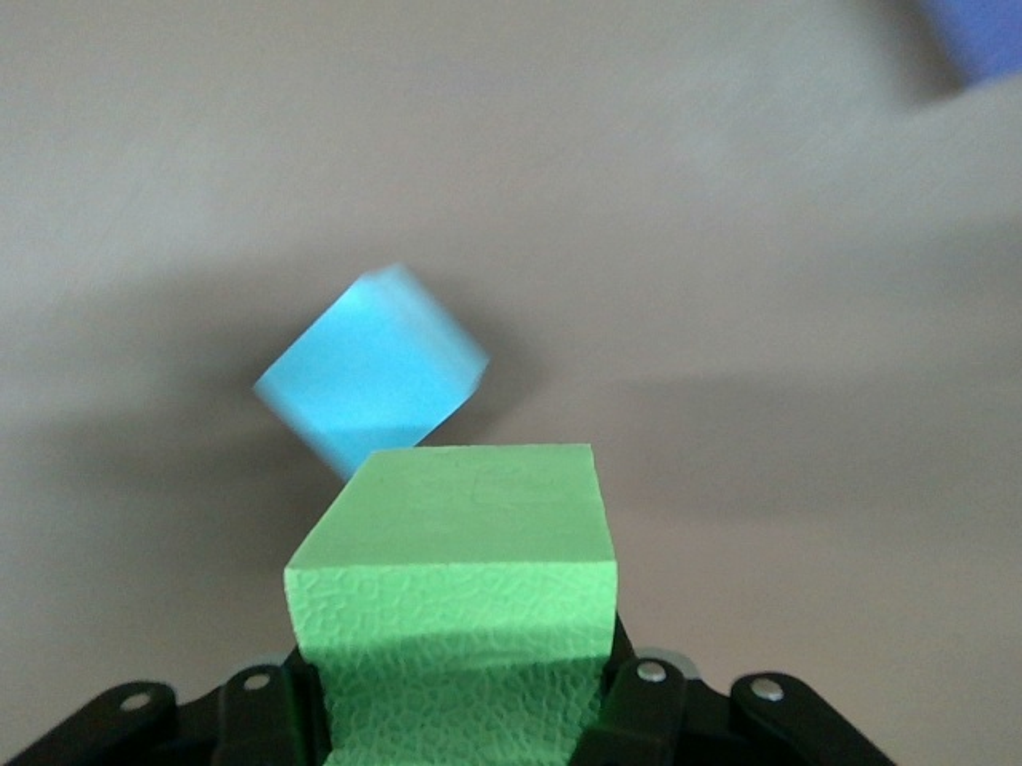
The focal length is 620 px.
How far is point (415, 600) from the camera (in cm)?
11.0
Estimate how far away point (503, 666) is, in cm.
11.4
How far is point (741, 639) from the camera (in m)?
0.32
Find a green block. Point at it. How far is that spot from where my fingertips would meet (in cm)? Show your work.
Where the fingertips would meet: at (474, 610), depth ~ 16.4 cm
Green block: at (452, 586), depth ~ 10.9 cm
Forward = object depth - fingertip depth = 10.9 - 16.4 = -5.5 cm
Right of the fingertips ~ 0.0 cm
Down from the fingertips ~ -2.4 cm
Total distance = sqrt(forward**2 + right**2 + down**2) = sqrt((-5.5)**2 + 0.0**2 + (-2.4)**2) = 6.0 cm
